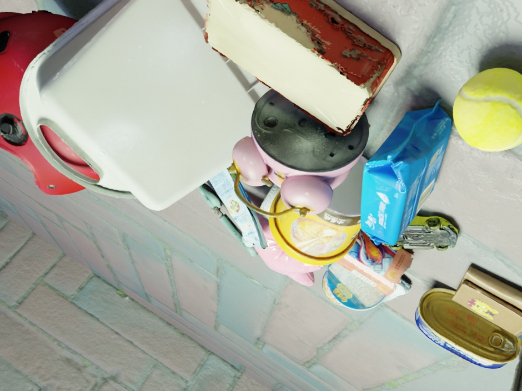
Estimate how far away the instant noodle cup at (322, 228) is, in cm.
61.6
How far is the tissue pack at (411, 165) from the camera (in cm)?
51.1
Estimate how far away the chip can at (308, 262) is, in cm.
71.1
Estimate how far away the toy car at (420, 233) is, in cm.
63.3
